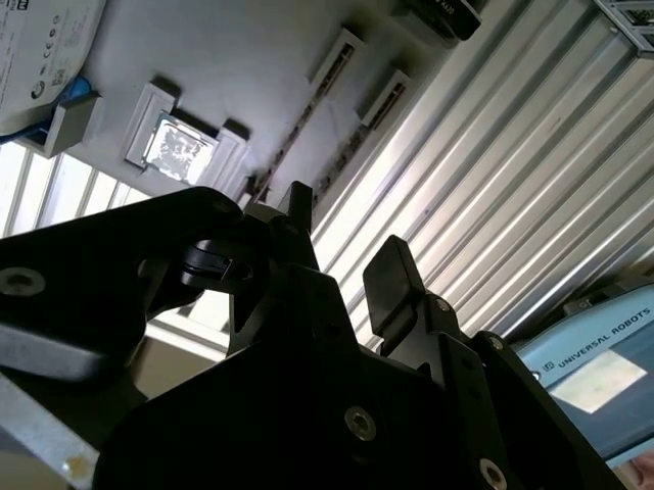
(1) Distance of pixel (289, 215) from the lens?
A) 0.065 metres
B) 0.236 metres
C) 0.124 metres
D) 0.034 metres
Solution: C
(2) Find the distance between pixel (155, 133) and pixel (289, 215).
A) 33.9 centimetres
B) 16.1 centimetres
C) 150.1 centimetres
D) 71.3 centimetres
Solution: B
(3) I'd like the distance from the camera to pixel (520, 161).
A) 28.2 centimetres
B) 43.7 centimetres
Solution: A
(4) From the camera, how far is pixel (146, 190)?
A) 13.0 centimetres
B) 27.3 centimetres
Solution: B
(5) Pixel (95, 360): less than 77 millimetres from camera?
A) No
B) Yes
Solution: B
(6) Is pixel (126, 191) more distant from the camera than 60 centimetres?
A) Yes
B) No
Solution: B
